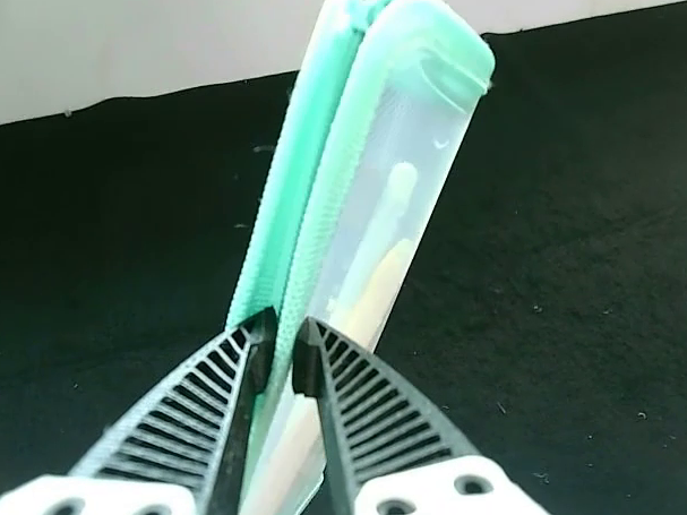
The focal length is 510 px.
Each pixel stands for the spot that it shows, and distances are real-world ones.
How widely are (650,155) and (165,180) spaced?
37.0cm

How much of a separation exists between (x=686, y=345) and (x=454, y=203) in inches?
6.66

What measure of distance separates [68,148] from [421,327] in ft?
1.177

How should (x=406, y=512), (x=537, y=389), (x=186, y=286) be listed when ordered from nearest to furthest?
(x=406, y=512) < (x=537, y=389) < (x=186, y=286)

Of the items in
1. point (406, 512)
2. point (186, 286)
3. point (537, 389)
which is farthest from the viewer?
point (186, 286)

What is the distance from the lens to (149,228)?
1.437 ft

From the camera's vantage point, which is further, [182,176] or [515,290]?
[182,176]

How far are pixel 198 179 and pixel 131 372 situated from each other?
170mm

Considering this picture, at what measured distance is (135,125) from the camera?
467 mm

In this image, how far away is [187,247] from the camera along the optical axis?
42.9cm

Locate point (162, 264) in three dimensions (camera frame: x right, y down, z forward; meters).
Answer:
(-0.152, 0.006, 0.428)

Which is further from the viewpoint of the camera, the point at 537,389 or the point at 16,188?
the point at 16,188

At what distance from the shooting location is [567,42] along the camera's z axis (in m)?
0.422

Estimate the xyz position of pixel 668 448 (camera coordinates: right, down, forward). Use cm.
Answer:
(15.6, 9.2, 25.3)

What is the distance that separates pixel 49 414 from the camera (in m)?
0.404

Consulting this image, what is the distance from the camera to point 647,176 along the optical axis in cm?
32.8

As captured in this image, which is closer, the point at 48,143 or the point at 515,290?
the point at 515,290

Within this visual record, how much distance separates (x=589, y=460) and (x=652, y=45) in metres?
0.304

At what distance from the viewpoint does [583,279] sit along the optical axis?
1.020 ft

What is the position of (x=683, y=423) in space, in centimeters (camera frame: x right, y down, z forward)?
(16.5, 8.1, 25.6)

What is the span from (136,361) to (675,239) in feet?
1.248

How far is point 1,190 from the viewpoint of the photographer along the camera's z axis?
1.504ft

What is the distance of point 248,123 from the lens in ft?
1.507
